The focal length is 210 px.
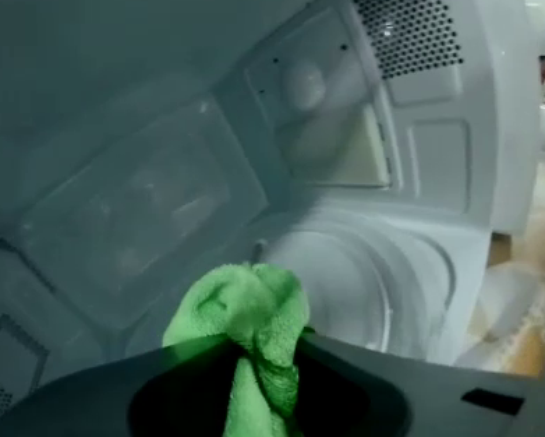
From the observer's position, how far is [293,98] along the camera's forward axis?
16.7 centimetres

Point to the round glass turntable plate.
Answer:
(349,288)

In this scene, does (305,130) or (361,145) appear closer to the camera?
(361,145)

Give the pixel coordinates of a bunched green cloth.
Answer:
[247, 341]

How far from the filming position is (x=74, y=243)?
0.17 meters

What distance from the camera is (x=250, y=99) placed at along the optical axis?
203 mm

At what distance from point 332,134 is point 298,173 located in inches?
2.61

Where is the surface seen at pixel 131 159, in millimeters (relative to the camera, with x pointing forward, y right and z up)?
(194, -149, 64)

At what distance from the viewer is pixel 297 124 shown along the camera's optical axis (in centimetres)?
18.3

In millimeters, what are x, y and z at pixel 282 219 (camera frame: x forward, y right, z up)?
(252, 12, -2)

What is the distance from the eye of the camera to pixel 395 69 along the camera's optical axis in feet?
0.33

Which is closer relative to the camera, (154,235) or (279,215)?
(154,235)

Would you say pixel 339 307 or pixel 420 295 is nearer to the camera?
pixel 420 295

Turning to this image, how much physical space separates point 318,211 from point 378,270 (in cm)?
9.8

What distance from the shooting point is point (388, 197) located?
16.3cm

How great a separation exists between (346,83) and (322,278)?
0.14m

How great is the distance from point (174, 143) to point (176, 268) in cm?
15.1

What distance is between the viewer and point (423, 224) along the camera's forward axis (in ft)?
0.49

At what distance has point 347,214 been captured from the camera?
19.8 centimetres
